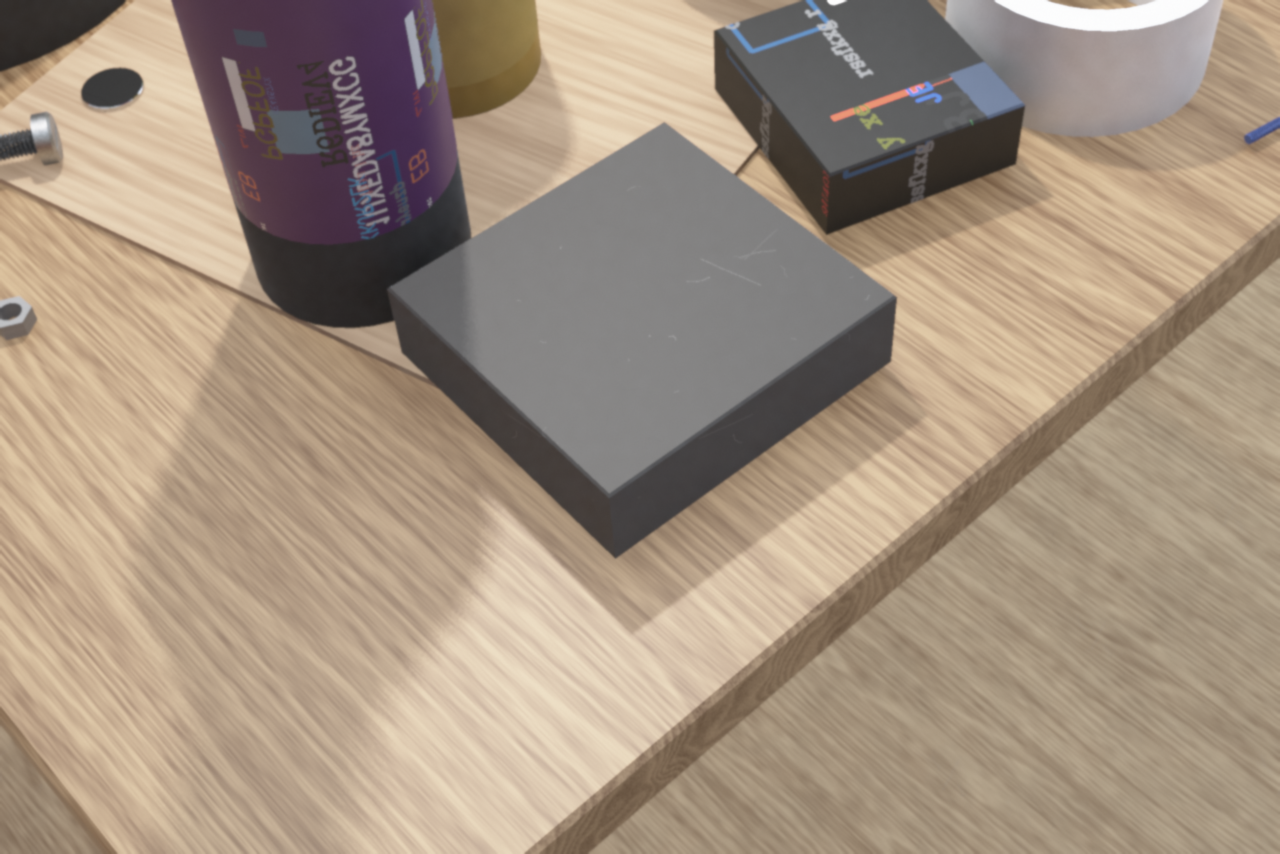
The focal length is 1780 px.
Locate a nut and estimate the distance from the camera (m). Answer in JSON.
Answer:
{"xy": [18, 323], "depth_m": 0.601}

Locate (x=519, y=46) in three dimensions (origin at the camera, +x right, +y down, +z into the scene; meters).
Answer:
(-0.044, -0.140, 0.654)

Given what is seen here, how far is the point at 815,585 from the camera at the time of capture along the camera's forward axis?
1.730ft

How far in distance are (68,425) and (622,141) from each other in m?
0.22

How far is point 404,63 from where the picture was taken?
0.53 meters

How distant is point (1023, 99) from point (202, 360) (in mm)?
303

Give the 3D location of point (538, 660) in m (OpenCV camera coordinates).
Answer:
(-0.029, 0.068, 0.516)

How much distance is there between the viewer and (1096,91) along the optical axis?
62.7cm

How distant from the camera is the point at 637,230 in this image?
57.5cm

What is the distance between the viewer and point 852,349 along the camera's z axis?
55.3cm

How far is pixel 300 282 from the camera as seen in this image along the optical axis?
584 millimetres

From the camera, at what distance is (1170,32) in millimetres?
613

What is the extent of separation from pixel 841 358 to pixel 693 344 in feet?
0.15

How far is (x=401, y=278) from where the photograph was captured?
586 millimetres

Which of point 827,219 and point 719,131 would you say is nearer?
point 827,219

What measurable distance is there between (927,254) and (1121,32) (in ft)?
0.33

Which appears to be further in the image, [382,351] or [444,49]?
[444,49]
